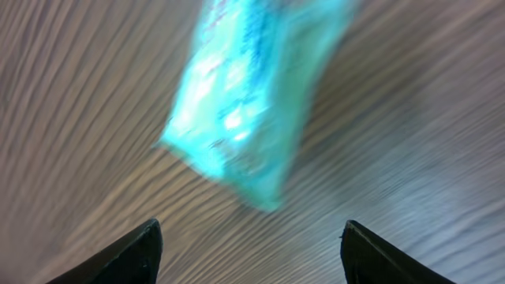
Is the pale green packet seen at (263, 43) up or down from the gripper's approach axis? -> up
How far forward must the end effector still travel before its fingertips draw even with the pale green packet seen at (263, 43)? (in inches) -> about 3.4 in
